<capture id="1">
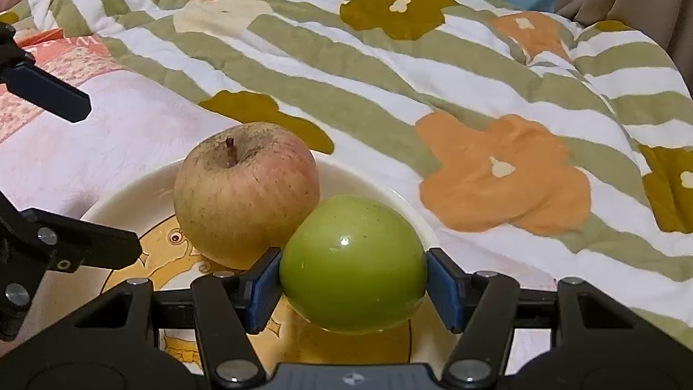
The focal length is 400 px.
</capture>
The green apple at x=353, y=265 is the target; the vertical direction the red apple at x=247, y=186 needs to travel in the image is down.
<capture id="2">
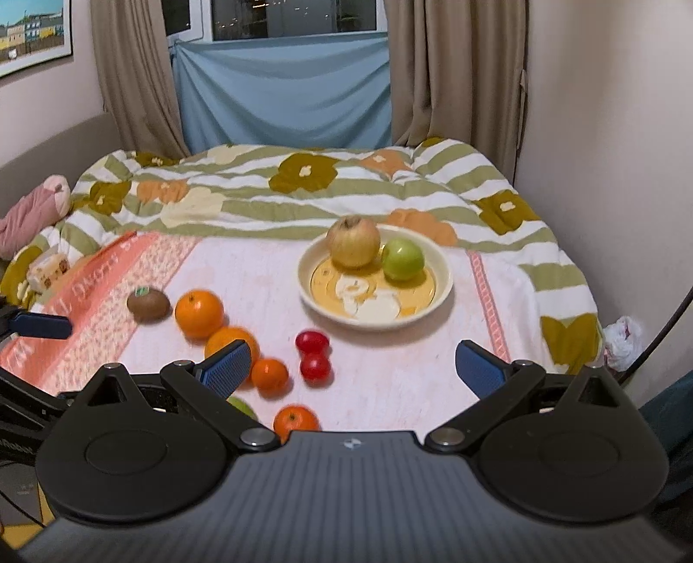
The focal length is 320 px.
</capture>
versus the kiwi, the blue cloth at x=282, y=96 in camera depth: farther
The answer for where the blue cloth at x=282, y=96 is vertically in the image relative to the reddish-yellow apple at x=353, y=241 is up.
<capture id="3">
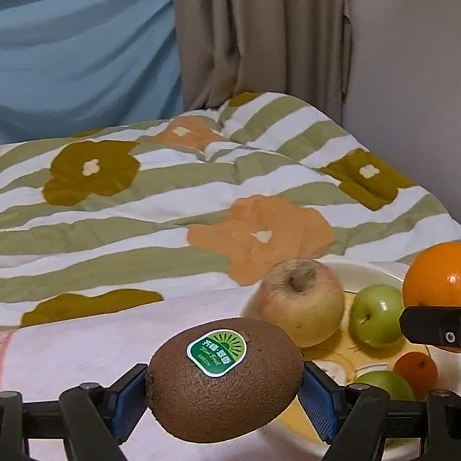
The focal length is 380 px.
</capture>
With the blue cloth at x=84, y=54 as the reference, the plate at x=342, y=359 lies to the right in the picture.
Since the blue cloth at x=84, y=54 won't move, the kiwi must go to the left in the image to meet it.
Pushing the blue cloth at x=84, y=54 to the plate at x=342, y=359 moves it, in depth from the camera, closer
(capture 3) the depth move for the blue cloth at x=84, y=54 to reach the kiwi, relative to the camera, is closer
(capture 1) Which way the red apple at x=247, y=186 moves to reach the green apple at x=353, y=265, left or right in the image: right.
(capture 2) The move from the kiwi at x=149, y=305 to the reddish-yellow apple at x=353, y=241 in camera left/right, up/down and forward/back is 263 mm to the right, 80 mm up and 48 mm forward.
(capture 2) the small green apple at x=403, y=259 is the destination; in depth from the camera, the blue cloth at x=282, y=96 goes closer
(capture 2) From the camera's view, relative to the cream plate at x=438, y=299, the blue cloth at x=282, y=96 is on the left.
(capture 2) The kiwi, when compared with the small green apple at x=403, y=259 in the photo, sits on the left.
